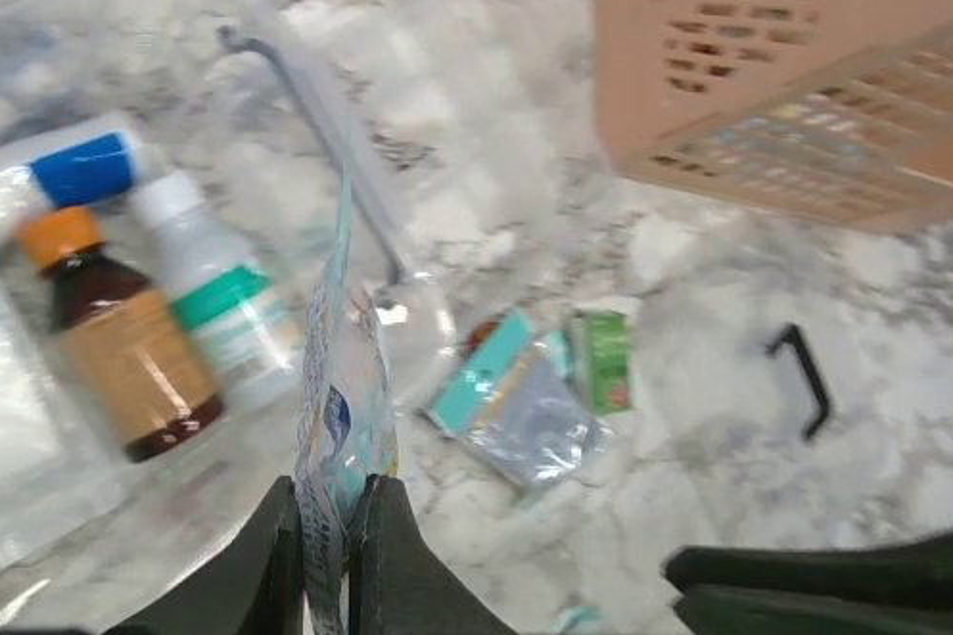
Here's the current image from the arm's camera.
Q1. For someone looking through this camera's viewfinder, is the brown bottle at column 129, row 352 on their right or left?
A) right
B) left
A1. B

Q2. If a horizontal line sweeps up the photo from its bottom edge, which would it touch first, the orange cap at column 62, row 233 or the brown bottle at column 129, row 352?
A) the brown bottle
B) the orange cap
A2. A

